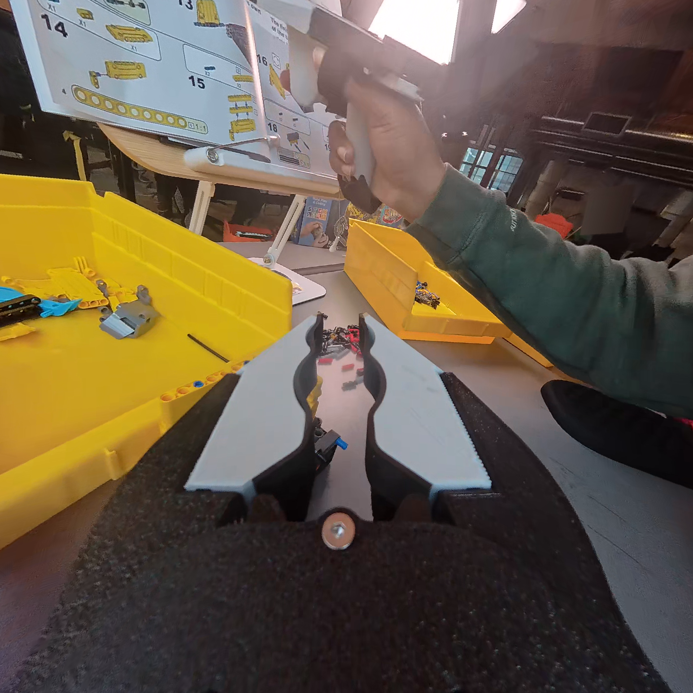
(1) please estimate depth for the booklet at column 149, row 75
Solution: 22.4 cm
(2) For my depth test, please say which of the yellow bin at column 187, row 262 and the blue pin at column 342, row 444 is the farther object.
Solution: the yellow bin
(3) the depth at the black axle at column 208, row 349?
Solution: 28.7 cm
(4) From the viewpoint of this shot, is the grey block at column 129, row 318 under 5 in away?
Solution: no
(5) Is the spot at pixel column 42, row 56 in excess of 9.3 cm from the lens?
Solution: yes
